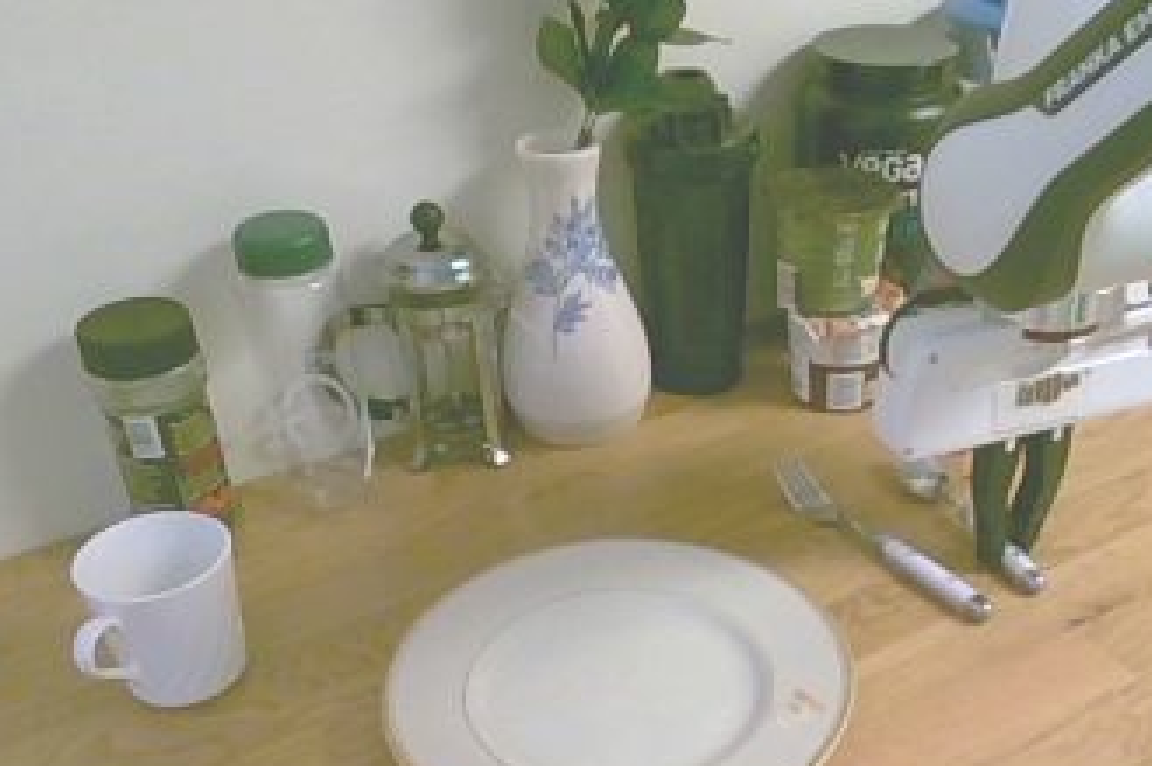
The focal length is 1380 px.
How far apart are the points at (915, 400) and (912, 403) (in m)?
0.003
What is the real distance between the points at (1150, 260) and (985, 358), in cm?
15.2
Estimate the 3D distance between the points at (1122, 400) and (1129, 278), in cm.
20.1
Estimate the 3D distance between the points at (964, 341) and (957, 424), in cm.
5.2
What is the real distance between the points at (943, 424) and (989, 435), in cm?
3.5
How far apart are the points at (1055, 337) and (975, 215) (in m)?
0.179
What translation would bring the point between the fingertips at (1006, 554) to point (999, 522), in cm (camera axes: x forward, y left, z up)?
-3.3, 1.2, 1.9
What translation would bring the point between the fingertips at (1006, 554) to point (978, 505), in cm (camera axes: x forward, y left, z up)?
-2.4, 2.3, 3.0
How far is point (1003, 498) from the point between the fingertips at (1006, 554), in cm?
5.5
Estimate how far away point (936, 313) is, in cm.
74.8
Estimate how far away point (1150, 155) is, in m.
0.528
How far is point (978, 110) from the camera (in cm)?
59.4
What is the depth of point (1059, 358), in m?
0.784
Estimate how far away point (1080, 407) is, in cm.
80.7
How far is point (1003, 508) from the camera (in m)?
0.837
